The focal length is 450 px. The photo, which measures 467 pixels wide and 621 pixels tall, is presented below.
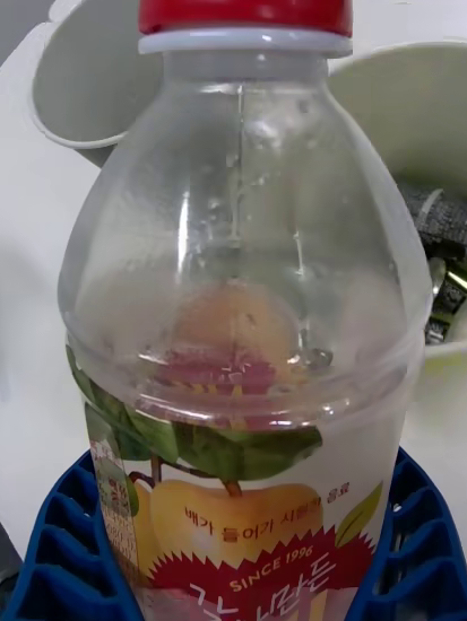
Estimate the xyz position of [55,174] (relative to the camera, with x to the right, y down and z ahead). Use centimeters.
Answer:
(-28.4, -21.8, 70.5)

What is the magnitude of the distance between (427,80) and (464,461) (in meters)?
0.32

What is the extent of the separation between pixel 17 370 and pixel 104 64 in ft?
1.30

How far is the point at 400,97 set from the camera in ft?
1.02

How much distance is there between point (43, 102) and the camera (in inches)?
16.23

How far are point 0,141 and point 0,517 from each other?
0.62m

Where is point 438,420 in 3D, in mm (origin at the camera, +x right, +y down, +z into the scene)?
(192, 103, 414)

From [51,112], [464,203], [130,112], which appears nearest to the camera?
[464,203]

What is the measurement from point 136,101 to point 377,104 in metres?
0.31

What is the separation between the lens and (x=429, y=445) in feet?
1.35

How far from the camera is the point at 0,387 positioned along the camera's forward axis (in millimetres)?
594

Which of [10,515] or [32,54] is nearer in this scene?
[10,515]

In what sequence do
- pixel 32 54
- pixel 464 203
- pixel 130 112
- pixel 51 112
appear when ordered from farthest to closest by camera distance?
pixel 32 54 → pixel 130 112 → pixel 51 112 → pixel 464 203

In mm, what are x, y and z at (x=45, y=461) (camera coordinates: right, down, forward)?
(-224, 180, 535)

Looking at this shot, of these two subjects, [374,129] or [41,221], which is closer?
[374,129]

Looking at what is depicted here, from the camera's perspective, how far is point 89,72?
18.13 inches

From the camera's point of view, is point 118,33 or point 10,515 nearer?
point 118,33

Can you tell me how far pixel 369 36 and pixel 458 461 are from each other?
518mm

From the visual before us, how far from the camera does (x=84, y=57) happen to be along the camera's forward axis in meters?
0.45

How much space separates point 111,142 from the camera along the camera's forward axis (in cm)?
35.3

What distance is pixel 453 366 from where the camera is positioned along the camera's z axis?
0.42 m

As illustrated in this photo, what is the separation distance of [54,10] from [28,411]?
759mm

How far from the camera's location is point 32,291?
637mm
